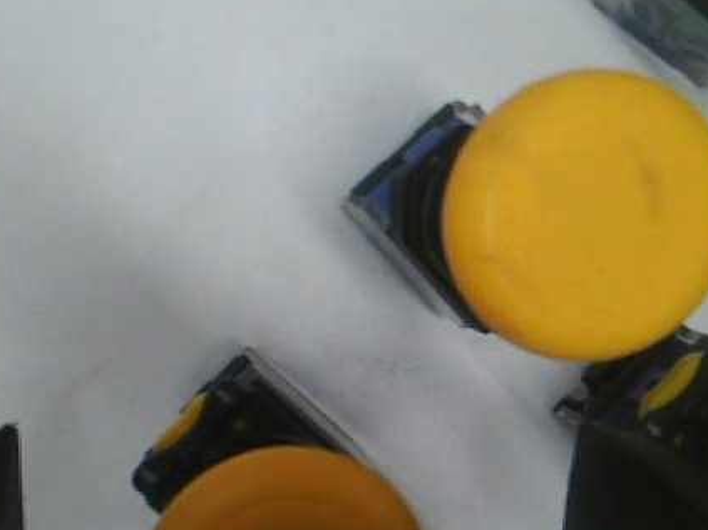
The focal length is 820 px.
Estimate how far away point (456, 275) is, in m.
0.109
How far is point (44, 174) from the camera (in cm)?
17.0
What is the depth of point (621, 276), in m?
0.106
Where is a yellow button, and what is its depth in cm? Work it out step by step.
Location: (588, 218)
Endpoints: (587, 71), (587, 360)
Span in pixels = 360 - 71 = 289 px
True span ≈ 3.7 cm
Distance from the camera = focal length * true span / span in pixels = 820 * 3.7 / 289 = 10.5 cm
